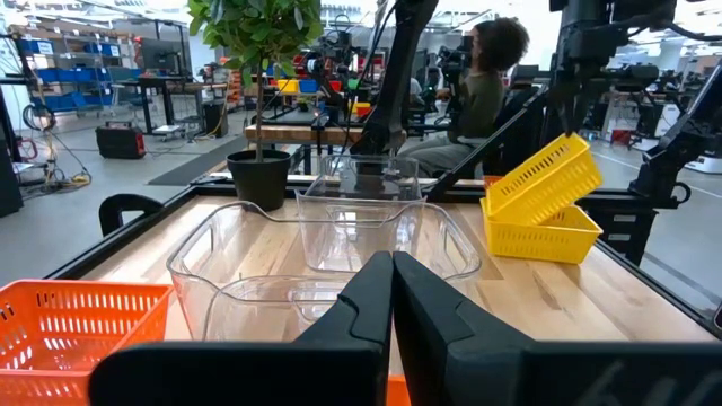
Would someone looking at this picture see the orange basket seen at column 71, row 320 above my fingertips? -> No.
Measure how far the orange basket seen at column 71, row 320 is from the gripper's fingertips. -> 40.0 cm.
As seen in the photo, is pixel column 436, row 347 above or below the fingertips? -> Below.
